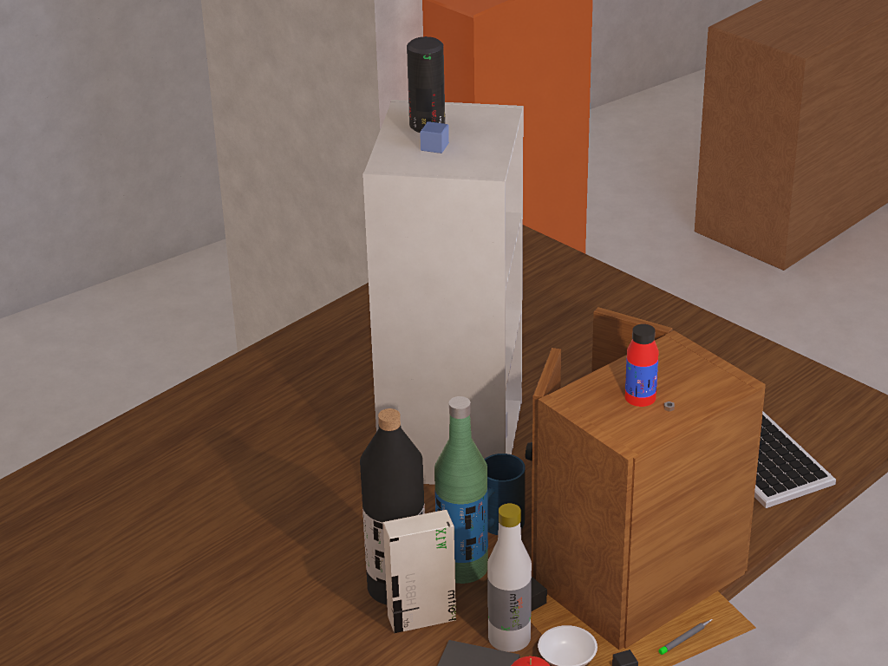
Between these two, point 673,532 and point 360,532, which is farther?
point 360,532

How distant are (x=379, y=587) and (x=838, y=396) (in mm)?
900

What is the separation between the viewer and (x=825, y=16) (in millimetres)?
4844

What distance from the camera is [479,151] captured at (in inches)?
99.87

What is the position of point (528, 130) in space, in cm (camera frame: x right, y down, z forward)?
(18.3, -43.8, 381.0)

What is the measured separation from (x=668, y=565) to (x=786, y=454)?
1.454 feet

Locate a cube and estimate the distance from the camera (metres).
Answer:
[434,137], 2.521 metres

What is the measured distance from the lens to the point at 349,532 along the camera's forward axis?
2.69 metres

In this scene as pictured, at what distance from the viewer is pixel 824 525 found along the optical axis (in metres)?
4.06

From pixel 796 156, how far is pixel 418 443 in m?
2.36

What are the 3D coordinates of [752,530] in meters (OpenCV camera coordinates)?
(0.468, 0.300, 2.673)

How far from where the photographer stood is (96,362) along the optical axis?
15.335 ft

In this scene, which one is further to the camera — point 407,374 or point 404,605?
point 407,374

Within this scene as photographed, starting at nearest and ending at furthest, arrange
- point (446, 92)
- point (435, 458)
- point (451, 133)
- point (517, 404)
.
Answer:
point (451, 133), point (435, 458), point (517, 404), point (446, 92)

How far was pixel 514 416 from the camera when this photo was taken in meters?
2.92

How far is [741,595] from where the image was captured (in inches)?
152.48

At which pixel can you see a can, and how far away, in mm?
[426,81], 2535 mm

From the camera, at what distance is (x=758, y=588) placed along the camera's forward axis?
3.89 metres

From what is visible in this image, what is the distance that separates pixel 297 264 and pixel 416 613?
175.3cm
